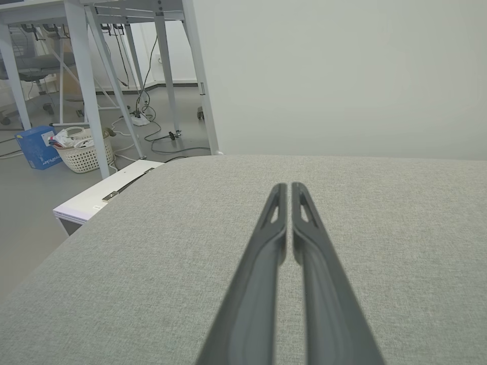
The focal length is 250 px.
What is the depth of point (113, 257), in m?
0.286
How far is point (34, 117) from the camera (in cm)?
212.8
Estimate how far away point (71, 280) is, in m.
0.262
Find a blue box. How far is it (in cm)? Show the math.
Location: (41, 155)
Edge pixels: (33, 127), (46, 168)
Size in pixels = √((46 - 33)² + (168 - 127)²) = 43 px
True size ≈ 22.9 cm
Distance = focal length × true size / size in pixels = 250 × 22.9 / 43 = 133.1 cm
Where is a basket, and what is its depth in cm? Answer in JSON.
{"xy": [77, 156], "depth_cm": 123.8}
